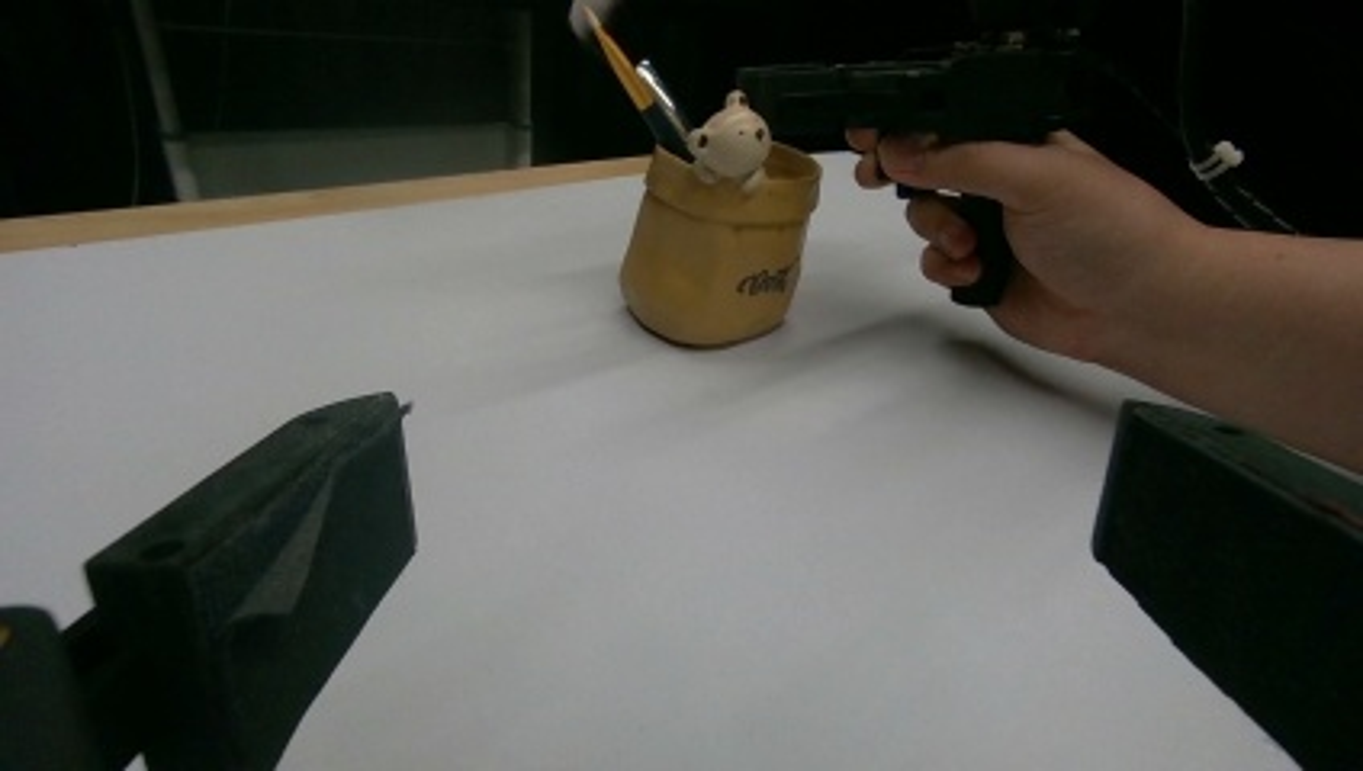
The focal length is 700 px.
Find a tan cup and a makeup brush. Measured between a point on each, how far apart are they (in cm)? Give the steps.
Tan cup: at (718, 242), depth ≈ 28.7 cm
Makeup brush: at (670, 120), depth ≈ 27.5 cm
Gap in the image plane ≈ 5.0 cm
Depth gap = 28.7 − 27.5 = 1.2 cm
Total distance = √(gap in the image plane² + depth gap²) = √(5.0² + 1.2²) = 5.1 cm
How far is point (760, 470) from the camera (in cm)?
24.9
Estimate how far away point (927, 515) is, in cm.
24.2
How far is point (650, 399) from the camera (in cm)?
27.6
